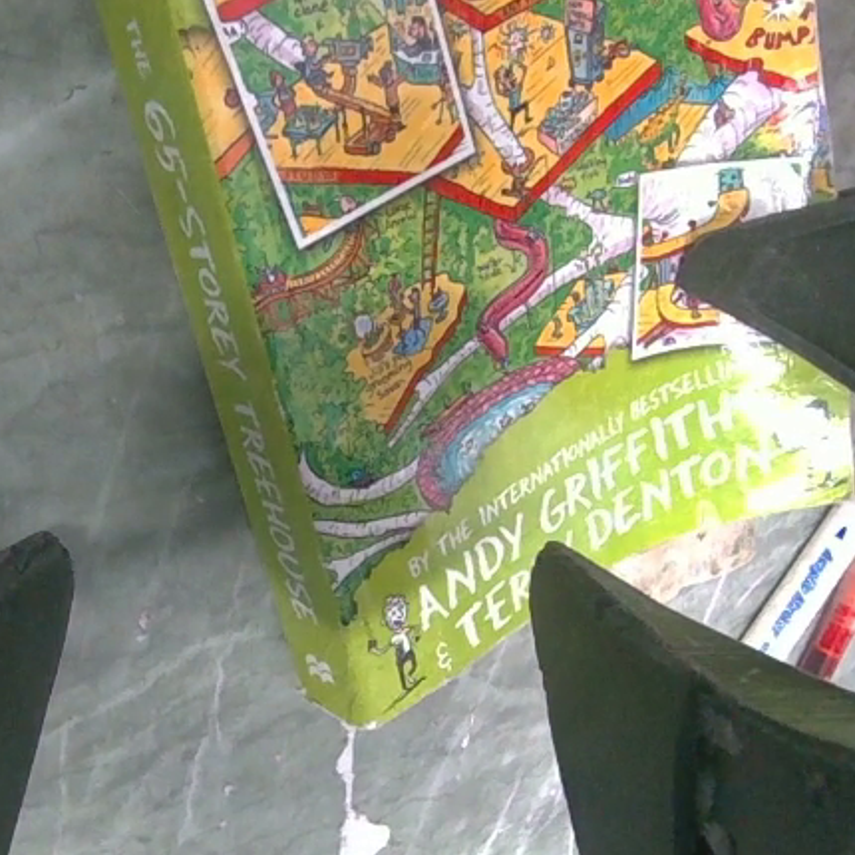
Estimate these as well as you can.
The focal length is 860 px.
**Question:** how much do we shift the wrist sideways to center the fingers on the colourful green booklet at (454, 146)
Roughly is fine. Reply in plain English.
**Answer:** 0.03 meters to the right or so.

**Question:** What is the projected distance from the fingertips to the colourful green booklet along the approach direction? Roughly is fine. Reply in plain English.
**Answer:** Something like 0.05 meters.

